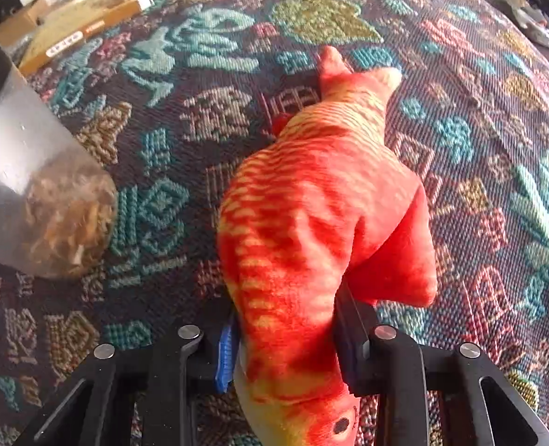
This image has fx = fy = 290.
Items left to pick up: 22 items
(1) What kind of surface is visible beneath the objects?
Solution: The surface is a dark woven fabric with multicoloured patterns.
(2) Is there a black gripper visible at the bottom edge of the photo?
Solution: Yes, it is visible.
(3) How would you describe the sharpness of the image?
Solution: The image is somewhat soft and slightly blurred.
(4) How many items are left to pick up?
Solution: 22 items
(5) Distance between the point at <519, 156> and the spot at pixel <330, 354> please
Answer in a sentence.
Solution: The estimated distance from the spot at pixel <330, 354> to the point at <519, 156> is 200 mm.
